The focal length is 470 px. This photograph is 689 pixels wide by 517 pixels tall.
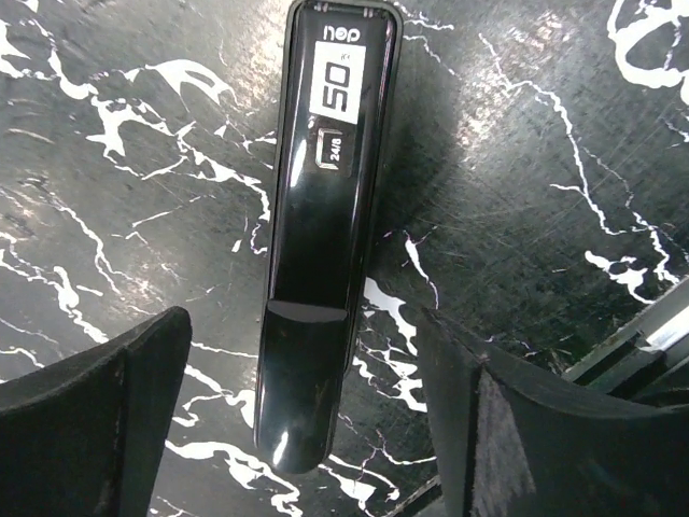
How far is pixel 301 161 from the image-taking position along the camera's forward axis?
0.130 m

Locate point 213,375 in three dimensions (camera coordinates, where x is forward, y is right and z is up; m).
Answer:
(0.220, -0.063, -0.056)

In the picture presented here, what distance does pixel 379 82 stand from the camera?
126mm

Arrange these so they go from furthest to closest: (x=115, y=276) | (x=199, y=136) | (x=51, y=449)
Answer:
(x=115, y=276) → (x=199, y=136) → (x=51, y=449)

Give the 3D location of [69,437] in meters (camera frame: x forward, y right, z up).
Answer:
(0.075, -0.046, -0.030)

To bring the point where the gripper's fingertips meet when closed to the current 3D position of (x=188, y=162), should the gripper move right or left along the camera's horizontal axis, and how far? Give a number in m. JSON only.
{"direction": "left", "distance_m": 0.045}

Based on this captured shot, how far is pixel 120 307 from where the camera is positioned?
20.7 centimetres

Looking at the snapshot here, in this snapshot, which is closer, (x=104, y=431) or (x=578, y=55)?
(x=104, y=431)

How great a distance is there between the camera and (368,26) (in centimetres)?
12.2

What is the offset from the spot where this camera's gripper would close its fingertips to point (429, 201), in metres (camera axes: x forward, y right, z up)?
(0.029, 0.046, 0.040)

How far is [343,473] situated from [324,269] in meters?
0.150

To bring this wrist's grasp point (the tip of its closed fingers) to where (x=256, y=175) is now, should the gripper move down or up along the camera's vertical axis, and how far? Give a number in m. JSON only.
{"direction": "up", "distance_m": 0.051}

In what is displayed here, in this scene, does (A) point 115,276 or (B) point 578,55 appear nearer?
(B) point 578,55

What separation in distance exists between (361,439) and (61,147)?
18.7 cm

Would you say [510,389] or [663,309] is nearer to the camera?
[510,389]

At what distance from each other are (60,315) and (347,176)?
0.163 m

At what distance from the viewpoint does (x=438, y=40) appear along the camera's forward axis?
0.506ft

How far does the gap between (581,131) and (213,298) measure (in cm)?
15.7

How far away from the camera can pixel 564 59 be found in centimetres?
15.4

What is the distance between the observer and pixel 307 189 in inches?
5.22

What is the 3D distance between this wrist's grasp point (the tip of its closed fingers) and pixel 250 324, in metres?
0.065

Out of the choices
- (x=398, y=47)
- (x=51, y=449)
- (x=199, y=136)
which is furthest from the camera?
(x=199, y=136)

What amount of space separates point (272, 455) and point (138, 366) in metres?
0.067

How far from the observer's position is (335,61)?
0.123 metres

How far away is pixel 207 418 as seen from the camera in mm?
233

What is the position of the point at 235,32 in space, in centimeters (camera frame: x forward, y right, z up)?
(15.6, -3.7, 7.6)

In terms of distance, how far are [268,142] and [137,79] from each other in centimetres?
5.2
